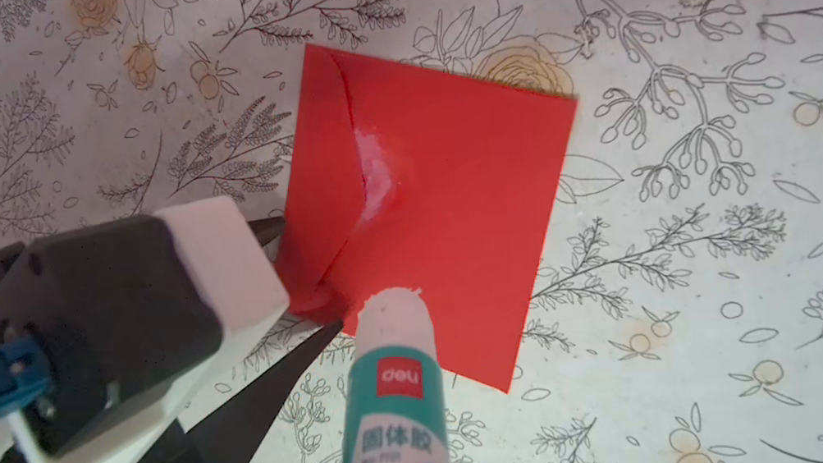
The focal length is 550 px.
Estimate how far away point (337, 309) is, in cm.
24.5
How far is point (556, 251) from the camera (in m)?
0.210
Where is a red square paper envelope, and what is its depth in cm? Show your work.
Location: (427, 154)
Edges: (289, 192), (541, 246)
Size in pixels = sqrt((541 - 289)^2 + (246 - 192)^2) = 258 px
Real size ≈ 11.0 cm
Depth = focal length * real size / size in pixels = 550 * 11.0 / 258 = 23.4 cm
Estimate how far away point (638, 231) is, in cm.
19.8
